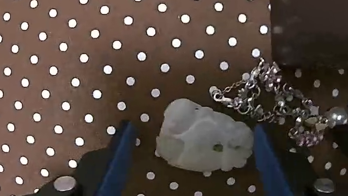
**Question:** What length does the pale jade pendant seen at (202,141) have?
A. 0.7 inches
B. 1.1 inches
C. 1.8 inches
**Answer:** C. 1.8 inches

